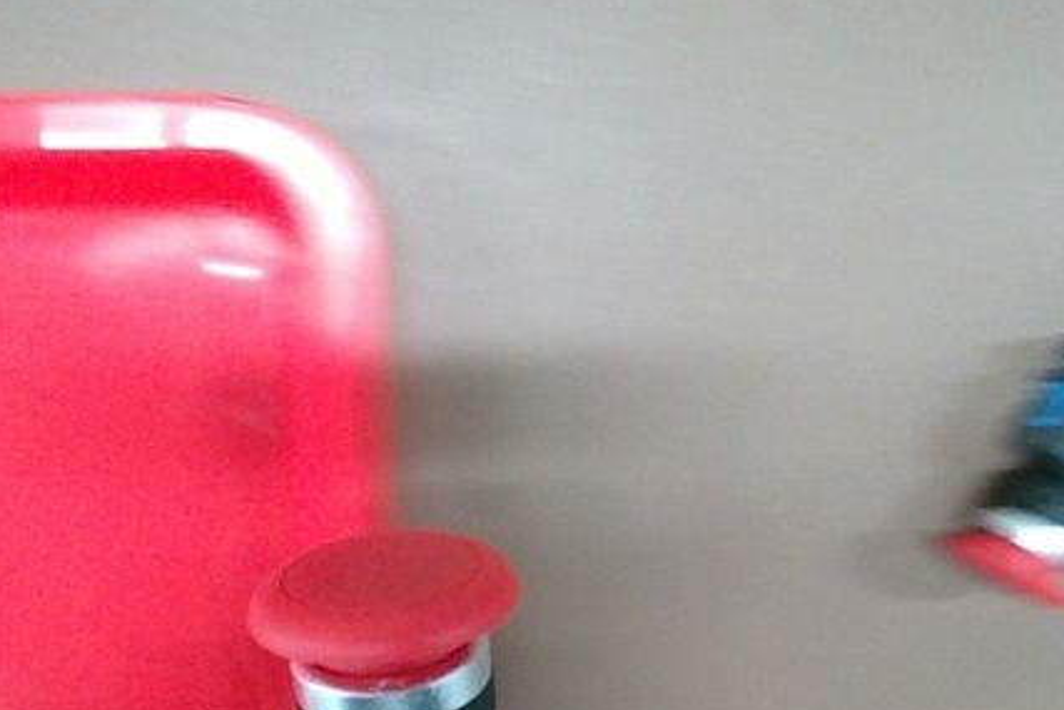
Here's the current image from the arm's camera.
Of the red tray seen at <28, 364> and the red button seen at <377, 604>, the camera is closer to the red button.
